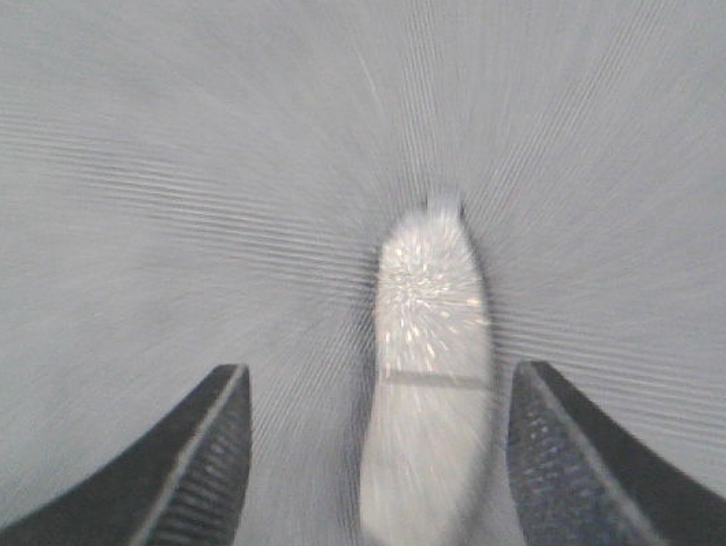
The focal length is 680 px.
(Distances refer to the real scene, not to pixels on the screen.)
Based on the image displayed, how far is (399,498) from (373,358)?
0.042m

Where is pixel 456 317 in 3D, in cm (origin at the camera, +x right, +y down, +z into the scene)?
(2.8, 1.3, 20.3)

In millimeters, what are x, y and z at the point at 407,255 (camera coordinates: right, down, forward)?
(14, -6, 217)

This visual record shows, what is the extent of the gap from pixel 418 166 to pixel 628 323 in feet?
0.266

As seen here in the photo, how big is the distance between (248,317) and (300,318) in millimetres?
18

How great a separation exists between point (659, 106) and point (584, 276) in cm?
5.9

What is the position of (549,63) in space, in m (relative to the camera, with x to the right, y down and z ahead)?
(0.061, -0.068, 0.217)

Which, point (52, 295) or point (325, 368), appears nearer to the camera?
point (325, 368)

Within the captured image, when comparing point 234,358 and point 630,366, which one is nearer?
point 630,366

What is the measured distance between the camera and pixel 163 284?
0.234 m

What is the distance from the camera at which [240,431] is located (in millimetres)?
112

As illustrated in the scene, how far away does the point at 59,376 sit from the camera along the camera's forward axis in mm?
237

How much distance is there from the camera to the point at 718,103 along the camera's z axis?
0.673 feet

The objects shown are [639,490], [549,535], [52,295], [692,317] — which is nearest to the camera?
[639,490]

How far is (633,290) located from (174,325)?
14.8cm

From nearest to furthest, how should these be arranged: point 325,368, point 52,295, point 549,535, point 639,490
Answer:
1. point 639,490
2. point 549,535
3. point 325,368
4. point 52,295

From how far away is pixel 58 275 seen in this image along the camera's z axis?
9.56 inches

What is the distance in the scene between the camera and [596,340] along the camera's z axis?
203 mm

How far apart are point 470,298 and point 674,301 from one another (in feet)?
0.197

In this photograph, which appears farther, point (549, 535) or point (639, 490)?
point (549, 535)

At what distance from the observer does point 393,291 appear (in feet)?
0.712

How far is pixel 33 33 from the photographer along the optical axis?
260 mm

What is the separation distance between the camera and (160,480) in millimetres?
81
